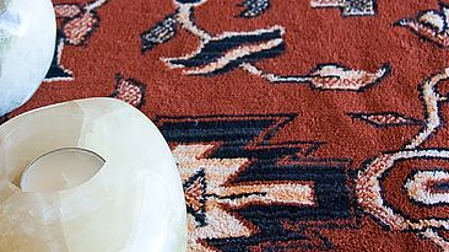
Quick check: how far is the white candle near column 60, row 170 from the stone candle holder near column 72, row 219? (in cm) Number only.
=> 3.9
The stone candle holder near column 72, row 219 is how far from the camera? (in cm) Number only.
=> 60.5
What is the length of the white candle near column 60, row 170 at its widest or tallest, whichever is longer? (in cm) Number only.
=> 3.7
